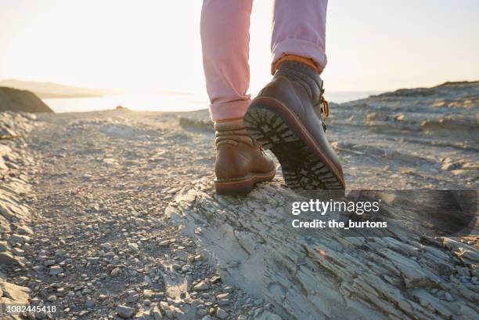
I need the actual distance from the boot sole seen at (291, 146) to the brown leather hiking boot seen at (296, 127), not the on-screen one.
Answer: The distance is about 4.1 cm.
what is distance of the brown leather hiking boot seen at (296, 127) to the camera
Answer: Its depth is about 72.3 cm.
